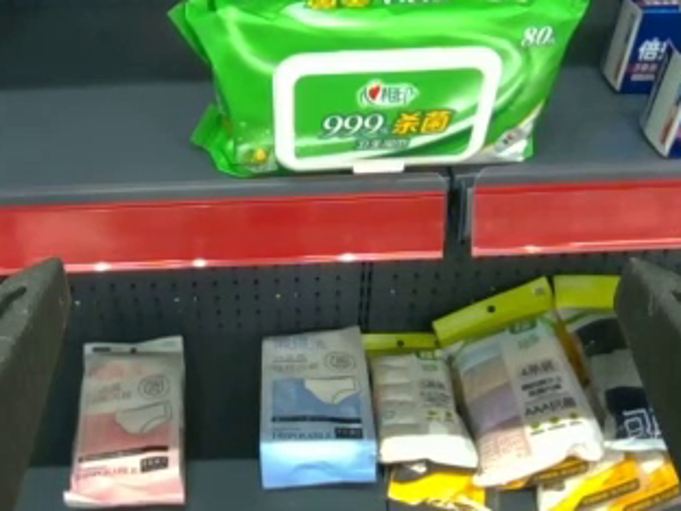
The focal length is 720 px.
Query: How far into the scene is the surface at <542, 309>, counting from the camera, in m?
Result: 0.798 metres
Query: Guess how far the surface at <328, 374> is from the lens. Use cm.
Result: 76.1 centimetres
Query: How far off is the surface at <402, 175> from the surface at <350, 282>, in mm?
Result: 423 millimetres
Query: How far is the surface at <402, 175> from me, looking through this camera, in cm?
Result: 39.9 centimetres
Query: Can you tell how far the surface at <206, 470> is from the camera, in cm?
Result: 71.6 centimetres
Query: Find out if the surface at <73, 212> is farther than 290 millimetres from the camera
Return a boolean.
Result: true
